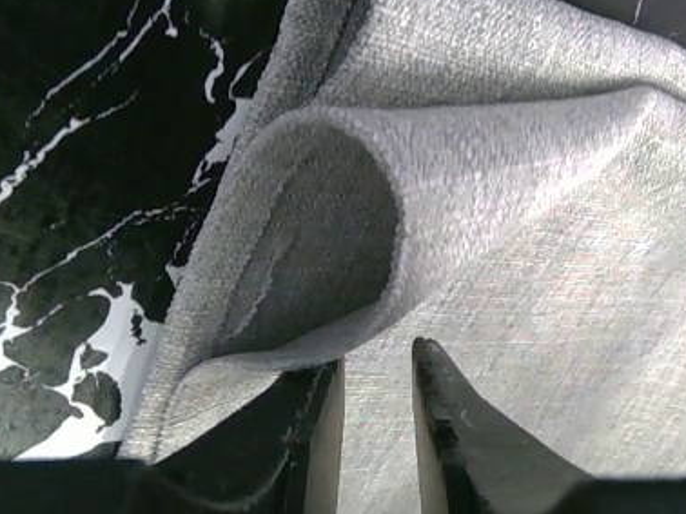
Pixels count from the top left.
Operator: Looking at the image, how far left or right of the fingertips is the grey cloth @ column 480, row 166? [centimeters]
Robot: Right by 1.6 cm
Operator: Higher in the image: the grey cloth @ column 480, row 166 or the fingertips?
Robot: The grey cloth @ column 480, row 166
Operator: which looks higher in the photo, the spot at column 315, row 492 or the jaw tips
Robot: The jaw tips
